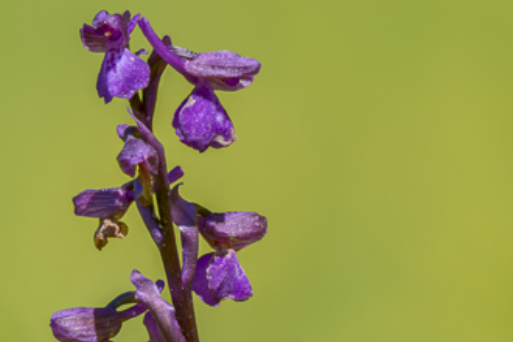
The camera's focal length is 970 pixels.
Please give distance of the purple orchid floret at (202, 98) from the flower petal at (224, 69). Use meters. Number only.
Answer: 0.005
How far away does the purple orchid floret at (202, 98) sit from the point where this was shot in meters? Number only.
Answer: 0.123
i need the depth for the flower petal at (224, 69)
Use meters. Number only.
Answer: 0.122
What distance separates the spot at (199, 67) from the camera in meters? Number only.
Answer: 0.122
